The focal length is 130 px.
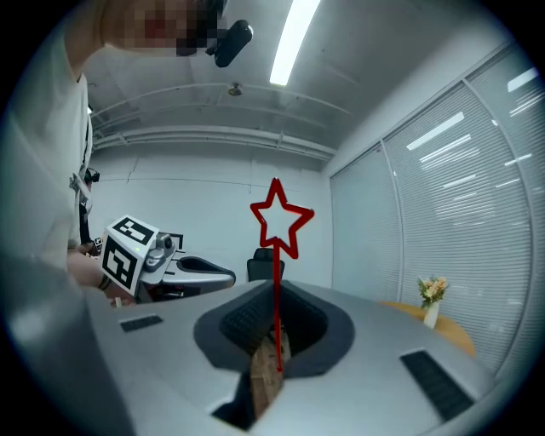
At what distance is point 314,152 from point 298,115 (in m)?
0.791

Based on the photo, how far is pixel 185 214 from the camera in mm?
1867

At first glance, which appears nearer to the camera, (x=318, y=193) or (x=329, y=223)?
(x=329, y=223)

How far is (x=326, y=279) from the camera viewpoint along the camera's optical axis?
1.958m

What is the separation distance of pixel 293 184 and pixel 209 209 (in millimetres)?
1545

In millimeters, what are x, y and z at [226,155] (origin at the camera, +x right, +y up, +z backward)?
(-907, 1144, -2192)

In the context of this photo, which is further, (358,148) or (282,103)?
(282,103)

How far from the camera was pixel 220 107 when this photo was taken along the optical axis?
1.977 metres

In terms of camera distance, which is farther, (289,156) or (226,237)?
(289,156)

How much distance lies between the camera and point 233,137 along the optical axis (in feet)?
5.810

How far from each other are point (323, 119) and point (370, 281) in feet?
9.356

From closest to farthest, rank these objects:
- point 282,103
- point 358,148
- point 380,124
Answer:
1. point 380,124
2. point 358,148
3. point 282,103

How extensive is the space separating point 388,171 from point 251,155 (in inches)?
85.73

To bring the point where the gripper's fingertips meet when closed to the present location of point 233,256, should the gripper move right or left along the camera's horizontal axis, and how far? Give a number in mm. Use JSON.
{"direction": "left", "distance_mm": 628}

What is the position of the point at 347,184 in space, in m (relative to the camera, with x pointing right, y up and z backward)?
(1.091, 0.481, -1.753)

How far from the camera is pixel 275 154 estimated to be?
7.865 feet

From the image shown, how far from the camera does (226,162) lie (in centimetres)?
216.6

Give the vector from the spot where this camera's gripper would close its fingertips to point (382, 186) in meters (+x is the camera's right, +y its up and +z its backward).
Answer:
(1.207, 0.379, -1.049)

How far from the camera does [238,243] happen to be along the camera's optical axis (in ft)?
6.400

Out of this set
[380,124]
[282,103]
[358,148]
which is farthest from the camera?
[282,103]

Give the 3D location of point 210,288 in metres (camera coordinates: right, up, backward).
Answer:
(-0.092, -0.104, -0.159)

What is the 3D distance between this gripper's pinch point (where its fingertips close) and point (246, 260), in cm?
197.3

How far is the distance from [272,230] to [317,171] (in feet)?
4.992

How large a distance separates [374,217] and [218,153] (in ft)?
8.756

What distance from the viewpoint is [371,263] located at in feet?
3.982

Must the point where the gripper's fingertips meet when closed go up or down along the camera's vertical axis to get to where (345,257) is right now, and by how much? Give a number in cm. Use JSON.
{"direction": "down", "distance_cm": 54.4}

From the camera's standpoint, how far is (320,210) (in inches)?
90.54
